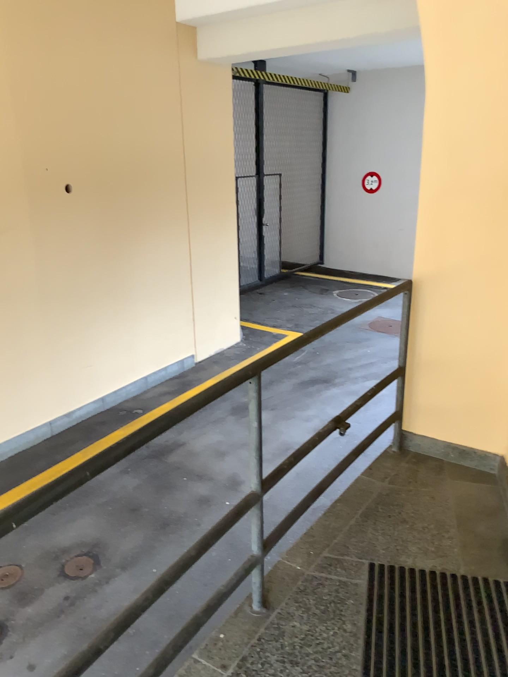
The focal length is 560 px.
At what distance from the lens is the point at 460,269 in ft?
8.77

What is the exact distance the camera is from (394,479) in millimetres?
2797

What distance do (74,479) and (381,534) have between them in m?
1.61

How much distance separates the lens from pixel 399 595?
2.04m

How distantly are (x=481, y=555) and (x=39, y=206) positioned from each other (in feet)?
14.0

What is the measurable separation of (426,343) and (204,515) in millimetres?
2071

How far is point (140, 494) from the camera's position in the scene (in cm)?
415

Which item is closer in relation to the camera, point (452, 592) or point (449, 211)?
point (452, 592)

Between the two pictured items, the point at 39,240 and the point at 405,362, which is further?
the point at 39,240

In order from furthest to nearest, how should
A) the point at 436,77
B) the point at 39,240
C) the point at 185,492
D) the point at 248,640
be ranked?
1. the point at 39,240
2. the point at 185,492
3. the point at 436,77
4. the point at 248,640

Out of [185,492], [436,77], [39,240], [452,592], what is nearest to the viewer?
[452,592]

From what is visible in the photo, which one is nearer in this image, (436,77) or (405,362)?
(436,77)

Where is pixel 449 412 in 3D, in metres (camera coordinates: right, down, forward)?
(1.03, 0.42, 2.92)

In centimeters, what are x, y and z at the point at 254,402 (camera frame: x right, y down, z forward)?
(0, 23, 183)

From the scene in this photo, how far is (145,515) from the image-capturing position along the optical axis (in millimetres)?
3951

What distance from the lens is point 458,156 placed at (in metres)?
2.54

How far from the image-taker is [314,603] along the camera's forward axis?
201cm

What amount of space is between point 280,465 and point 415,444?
53.3 inches

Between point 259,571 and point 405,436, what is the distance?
1.38 metres

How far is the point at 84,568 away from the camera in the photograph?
11.4 ft

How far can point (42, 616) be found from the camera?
3117 mm

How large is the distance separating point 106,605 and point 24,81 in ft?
13.0

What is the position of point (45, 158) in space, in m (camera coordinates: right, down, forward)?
(-1.78, -1.48, 4.80)
